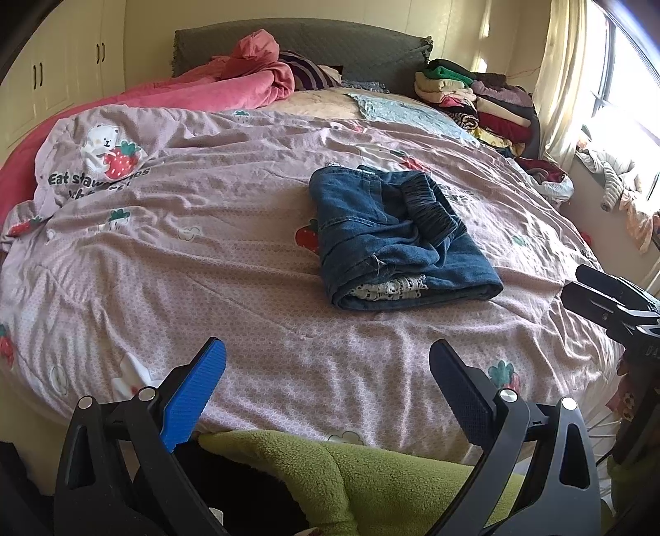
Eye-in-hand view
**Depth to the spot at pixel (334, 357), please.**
The spot at pixel (334, 357) sits about 17.9 cm away.

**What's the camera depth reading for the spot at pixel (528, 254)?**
Close to 29.1 cm.

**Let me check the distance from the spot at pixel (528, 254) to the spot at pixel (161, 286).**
It's about 46.1 cm.

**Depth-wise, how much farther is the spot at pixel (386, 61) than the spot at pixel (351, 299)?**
It's 122.9 cm deeper.

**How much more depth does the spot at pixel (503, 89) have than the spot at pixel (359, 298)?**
My estimate is 94.4 cm.

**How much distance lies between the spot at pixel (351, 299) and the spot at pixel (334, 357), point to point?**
Close to 4.7 cm.

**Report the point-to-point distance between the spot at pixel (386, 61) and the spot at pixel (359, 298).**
Approximately 210.9 cm.

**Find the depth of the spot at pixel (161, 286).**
The depth is 19.3 cm.

